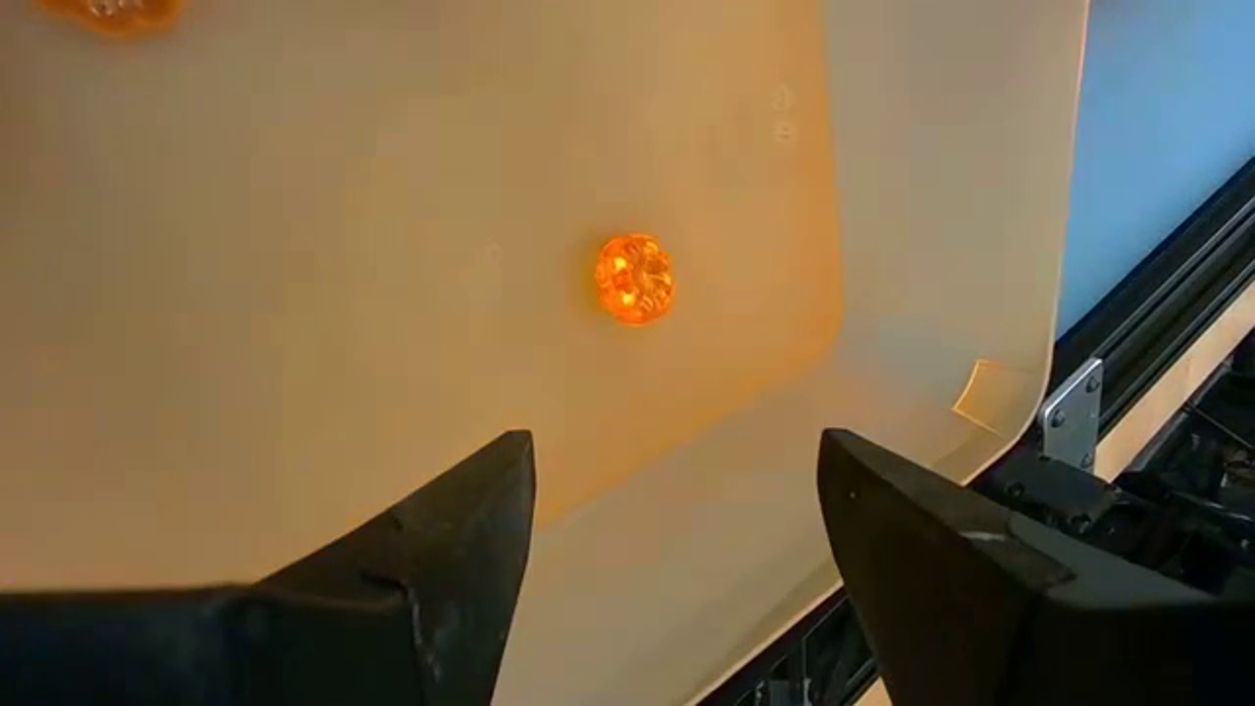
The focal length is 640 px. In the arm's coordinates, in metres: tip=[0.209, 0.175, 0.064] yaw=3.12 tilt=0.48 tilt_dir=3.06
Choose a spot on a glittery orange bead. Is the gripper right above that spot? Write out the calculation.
Glittery orange bead: pixel (632, 277)
Where the gripper would land: (539, 330)
Gap right in the picture ≈ 0.025 m
Gap up in the picture ≈ 0.013 m
Picture right, in the arm's axes = (cos(yaw), sin(yaw)) = (cos(3.12), sin(3.12)) = (-1.000, 0.022)
Picture up, in the arm's axes = (-sin(yaw), cos(yaw)) = (-0.022, -1.000)
Move = gap right × picture right + gap up × picture up = 0.025 × (-1.000, 0.022) + 0.013 × (-0.022, -1.000) = (-0.025, -0.012) m
New position = tip + move = (0.209, 0.175) + (-0.025, -0.012) = (0.184, 0.163) m
Length of the move = √((-0.025)² + (-0.012)²) = 0.028 m
Lined up (within 0.02 m)? 0.028 ≥ 0.02, so no
